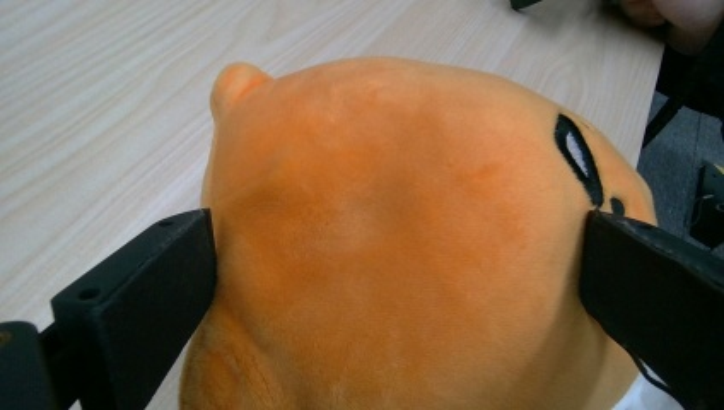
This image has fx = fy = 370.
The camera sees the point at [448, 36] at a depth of 0.272 m.
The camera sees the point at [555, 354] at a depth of 0.083 m.
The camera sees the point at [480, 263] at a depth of 0.085 m.
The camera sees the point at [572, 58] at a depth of 0.283 m.
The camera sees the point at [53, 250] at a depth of 0.155 m.
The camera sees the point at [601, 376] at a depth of 0.088 m.
